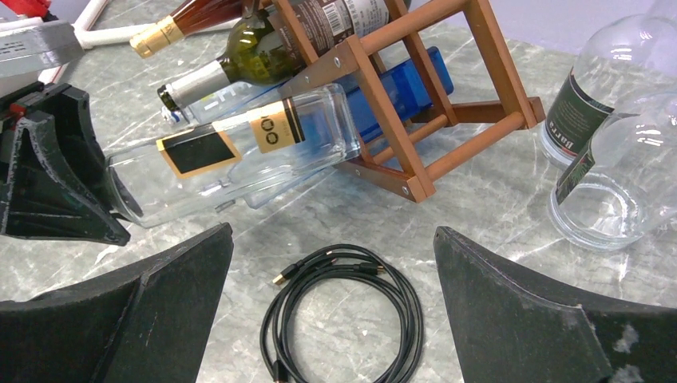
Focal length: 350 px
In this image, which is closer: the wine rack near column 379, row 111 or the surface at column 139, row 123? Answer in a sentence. In this photo, of the wine rack near column 379, row 111 and the surface at column 139, row 123, the one closer to the camera is the wine rack near column 379, row 111.
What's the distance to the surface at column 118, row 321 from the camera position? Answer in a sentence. The depth of the surface at column 118, row 321 is 7.6 cm.
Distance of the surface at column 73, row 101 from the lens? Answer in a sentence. The z-distance from the camera to the surface at column 73, row 101 is 26.7 cm.
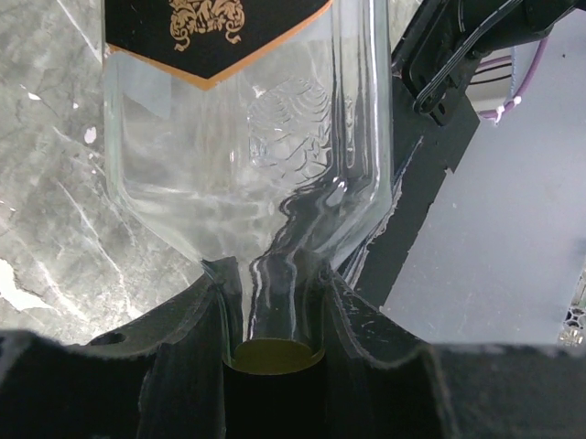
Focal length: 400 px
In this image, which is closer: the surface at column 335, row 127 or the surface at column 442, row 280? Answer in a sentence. In this photo, of the surface at column 335, row 127 and the surface at column 442, row 280, the one closer to the camera is the surface at column 335, row 127.
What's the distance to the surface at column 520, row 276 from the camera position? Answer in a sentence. The depth of the surface at column 520, row 276 is 48.3 cm.
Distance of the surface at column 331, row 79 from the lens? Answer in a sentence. The z-distance from the camera to the surface at column 331, row 79 is 10.7 cm.
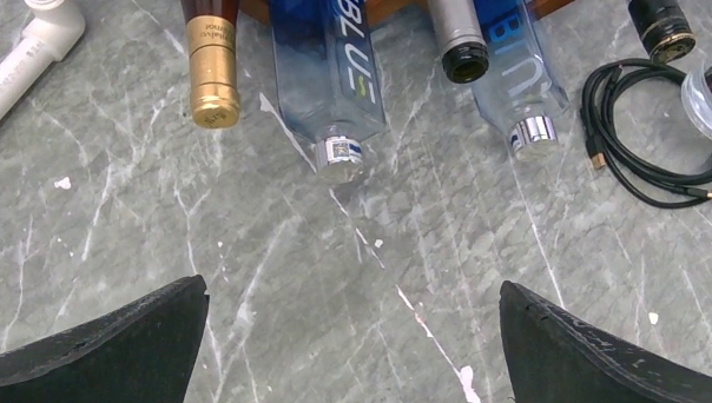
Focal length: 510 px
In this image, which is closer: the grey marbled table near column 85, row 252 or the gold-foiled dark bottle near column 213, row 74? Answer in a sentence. In this photo, of the grey marbled table near column 85, row 252 and the gold-foiled dark bottle near column 213, row 74, the one closer to the camera is the gold-foiled dark bottle.
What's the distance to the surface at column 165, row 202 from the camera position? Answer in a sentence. The depth of the surface at column 165, row 202 is 42.0 cm.
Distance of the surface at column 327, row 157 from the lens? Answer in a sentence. The z-distance from the camera to the surface at column 327, row 157 is 35.7 cm.
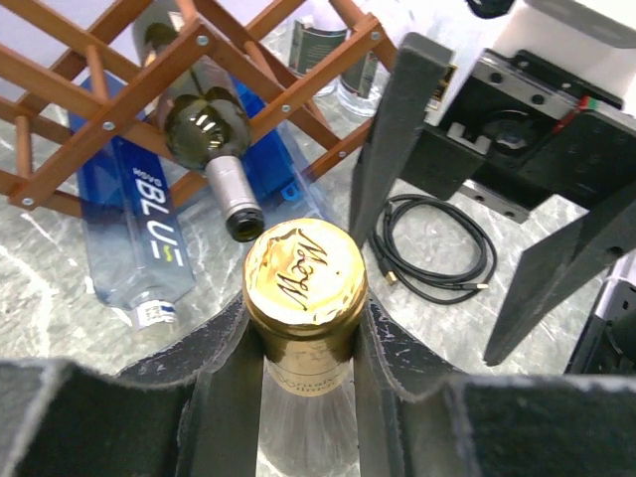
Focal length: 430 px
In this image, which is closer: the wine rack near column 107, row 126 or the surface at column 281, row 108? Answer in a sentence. In this photo, of the wine rack near column 107, row 126 and the surface at column 281, row 108, the one closer to the camera is the wine rack near column 107, row 126.
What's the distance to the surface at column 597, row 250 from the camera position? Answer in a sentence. The depth of the surface at column 597, row 250 is 18.9 cm.
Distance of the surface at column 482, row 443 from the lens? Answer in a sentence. The z-distance from the camera to the surface at column 482, row 443 is 3.0 cm.
